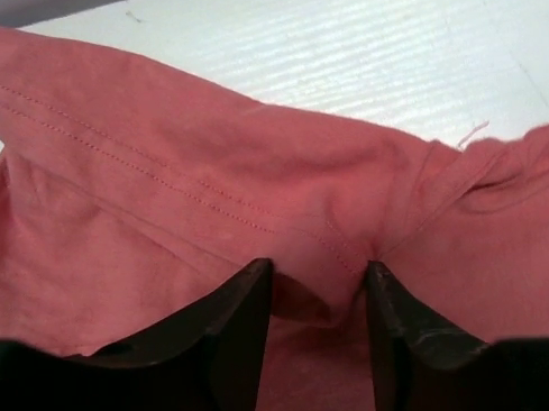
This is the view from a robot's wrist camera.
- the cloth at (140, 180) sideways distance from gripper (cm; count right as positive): -6.7
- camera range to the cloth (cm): 16.6
